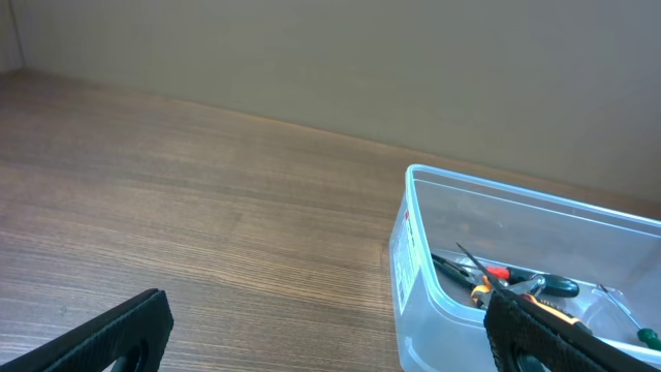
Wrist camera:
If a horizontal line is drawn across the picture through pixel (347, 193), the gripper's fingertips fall below it.
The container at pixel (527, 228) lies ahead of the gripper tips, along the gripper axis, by 23.2 centimeters.
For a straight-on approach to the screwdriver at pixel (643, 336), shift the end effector 31.5 centimeters to the right and 20.9 centimeters down.
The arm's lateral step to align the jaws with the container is 21.2 centimeters to the right.
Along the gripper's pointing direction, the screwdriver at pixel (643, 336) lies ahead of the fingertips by 16.4 centimeters.
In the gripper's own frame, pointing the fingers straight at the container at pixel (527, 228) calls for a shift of 21.2 centimeters to the right and 12.6 centimeters down.
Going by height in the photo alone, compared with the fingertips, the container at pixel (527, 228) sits higher.
